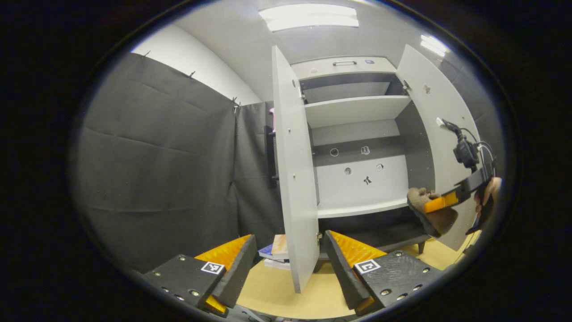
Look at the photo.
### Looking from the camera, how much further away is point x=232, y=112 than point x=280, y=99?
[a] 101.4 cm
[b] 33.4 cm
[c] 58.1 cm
a

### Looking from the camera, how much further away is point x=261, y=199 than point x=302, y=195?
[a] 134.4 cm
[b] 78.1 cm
b

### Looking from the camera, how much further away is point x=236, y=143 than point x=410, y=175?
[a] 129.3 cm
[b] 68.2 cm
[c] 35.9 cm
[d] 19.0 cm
b

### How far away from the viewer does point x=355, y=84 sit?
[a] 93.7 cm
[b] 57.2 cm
b

